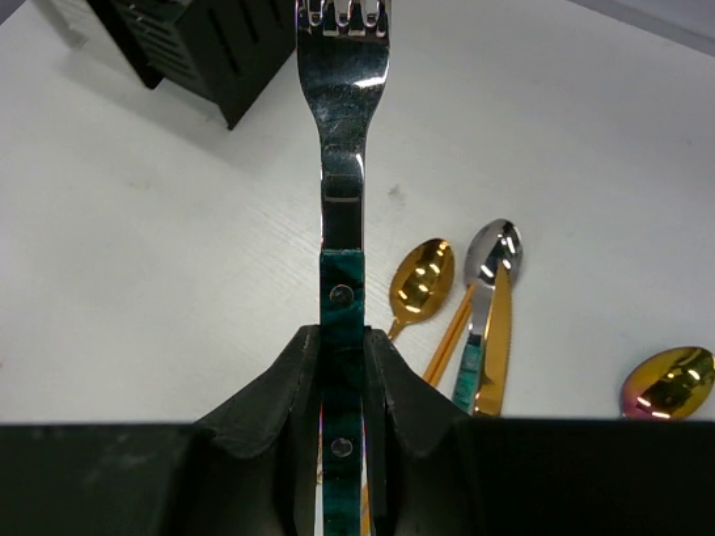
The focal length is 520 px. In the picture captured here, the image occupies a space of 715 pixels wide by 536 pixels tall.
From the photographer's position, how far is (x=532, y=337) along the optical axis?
0.381m

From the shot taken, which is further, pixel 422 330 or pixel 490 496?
pixel 422 330

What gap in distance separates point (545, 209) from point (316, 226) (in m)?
0.185

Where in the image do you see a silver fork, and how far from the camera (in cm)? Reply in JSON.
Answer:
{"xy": [342, 112], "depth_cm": 13.0}

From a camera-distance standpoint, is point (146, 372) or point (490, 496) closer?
point (490, 496)

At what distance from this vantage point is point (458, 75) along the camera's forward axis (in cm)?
46.7

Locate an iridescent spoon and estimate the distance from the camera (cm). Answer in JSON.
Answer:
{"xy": [669, 382], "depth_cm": 33.7}

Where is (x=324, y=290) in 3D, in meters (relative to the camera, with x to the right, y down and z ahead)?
(-0.009, 0.006, 0.134)

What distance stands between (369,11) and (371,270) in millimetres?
291

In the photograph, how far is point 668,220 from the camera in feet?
1.323

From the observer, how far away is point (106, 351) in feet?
1.329

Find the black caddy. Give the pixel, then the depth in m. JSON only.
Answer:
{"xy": [195, 19], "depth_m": 0.364}

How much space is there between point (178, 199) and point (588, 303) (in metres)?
0.345

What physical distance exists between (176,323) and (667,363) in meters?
0.355

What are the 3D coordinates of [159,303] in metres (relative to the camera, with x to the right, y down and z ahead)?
(-0.162, 0.029, 0.416)

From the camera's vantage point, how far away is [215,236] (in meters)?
0.432

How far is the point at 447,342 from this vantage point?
37.8cm

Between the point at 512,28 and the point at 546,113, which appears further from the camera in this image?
the point at 512,28

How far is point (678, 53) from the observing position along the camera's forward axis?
1.494 feet

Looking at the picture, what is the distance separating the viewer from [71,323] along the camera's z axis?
416mm
